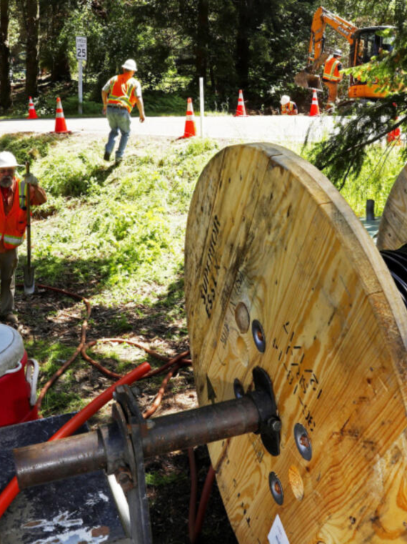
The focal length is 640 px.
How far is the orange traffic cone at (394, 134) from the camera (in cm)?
559.8
